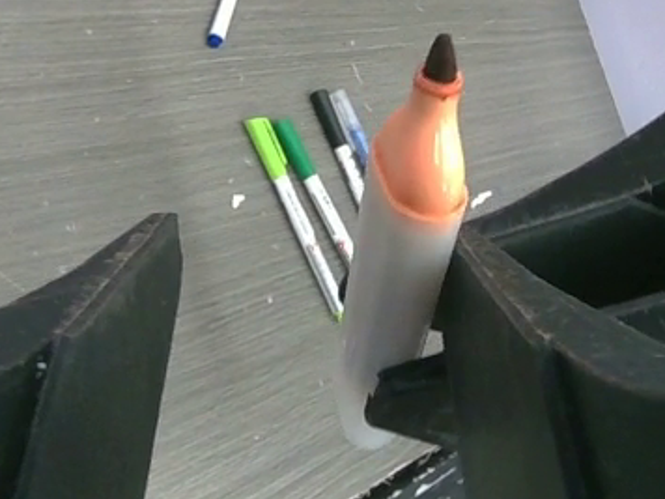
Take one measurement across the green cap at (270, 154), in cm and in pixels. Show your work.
True size ≈ 4.0 cm
Edge pixels: (254, 118), (280, 176)
Apparent size = √((280 - 254)² + (176 - 118)²) = 64 px
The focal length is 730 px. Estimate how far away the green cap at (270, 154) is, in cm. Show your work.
Distance from the camera = focal length · true size / apparent size = 730 · 4.0 / 64 = 45.6 cm
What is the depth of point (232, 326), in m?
0.420
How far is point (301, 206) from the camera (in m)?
0.475
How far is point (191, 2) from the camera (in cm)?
46.8
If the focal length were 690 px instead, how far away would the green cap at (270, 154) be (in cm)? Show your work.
Distance from the camera = focal length · true size / apparent size = 690 · 4.0 / 64 = 43.1 cm
